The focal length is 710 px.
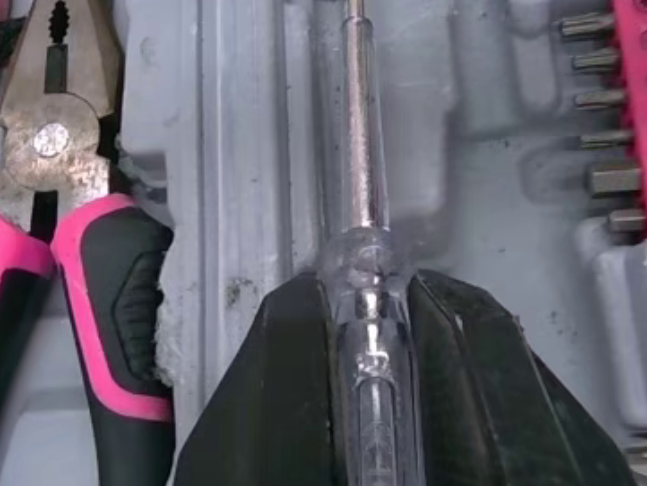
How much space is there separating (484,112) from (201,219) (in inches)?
2.24

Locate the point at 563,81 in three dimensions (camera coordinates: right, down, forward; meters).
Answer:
(0.045, -0.030, 0.132)

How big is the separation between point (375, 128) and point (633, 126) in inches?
1.87

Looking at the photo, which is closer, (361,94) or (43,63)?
(361,94)

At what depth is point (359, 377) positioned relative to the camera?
8.7 cm

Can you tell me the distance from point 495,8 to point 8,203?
4.10 inches

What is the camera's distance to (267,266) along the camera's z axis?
0.12m

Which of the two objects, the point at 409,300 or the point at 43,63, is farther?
the point at 43,63

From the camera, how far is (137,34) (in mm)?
145

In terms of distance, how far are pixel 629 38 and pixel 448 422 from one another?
0.286ft

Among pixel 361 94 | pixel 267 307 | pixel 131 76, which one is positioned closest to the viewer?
pixel 267 307

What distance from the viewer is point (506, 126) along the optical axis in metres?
0.13

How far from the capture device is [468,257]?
0.420ft

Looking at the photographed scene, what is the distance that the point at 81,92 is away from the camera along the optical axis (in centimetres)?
14.4

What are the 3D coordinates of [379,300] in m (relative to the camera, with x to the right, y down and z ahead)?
(0.007, 0.008, 0.095)

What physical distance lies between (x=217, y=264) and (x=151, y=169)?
1.12 inches

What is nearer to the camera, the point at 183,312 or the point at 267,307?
the point at 267,307

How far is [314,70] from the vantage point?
5.36 inches

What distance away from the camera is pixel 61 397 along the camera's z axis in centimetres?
13.2

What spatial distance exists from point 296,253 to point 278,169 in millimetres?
16

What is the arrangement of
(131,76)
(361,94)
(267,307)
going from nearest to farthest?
(267,307), (361,94), (131,76)

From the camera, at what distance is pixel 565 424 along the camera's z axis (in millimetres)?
67

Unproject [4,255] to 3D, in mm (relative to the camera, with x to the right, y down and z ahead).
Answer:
(-61, 2, 132)
